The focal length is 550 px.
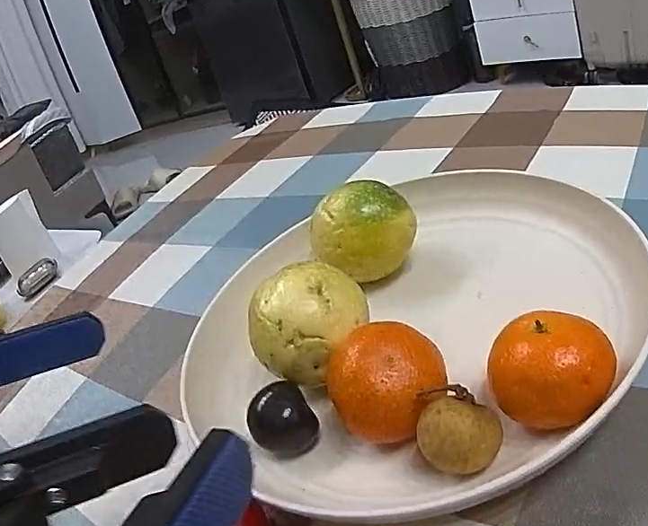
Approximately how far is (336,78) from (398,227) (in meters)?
2.29

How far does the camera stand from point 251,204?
18.42 inches

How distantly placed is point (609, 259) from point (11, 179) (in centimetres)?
154.5

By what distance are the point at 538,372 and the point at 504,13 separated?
6.323 feet

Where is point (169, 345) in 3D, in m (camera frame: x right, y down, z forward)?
(-0.098, 0.049, 0.334)

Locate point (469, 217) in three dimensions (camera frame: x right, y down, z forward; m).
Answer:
(0.081, -0.026, 0.302)

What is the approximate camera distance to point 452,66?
2073 mm

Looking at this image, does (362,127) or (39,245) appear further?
(39,245)

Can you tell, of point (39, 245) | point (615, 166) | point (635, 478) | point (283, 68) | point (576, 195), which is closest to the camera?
point (635, 478)

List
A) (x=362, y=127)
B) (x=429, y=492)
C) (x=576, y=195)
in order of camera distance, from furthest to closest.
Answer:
(x=362, y=127) → (x=576, y=195) → (x=429, y=492)

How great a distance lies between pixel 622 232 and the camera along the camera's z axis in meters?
0.22

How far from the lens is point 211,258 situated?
411mm

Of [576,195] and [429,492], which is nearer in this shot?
[429,492]

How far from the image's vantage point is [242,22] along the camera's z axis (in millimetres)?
2330

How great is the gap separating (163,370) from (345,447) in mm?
148

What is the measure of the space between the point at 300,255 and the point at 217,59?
248.6cm

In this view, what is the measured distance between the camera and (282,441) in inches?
8.27

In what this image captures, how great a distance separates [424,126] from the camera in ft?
1.55

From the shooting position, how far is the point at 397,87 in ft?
7.09

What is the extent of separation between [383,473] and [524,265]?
0.13 meters

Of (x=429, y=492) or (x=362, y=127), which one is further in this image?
(x=362, y=127)

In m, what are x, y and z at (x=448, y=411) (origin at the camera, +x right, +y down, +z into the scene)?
(0.039, 0.048, 0.171)

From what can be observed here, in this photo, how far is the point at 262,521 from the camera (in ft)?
0.60
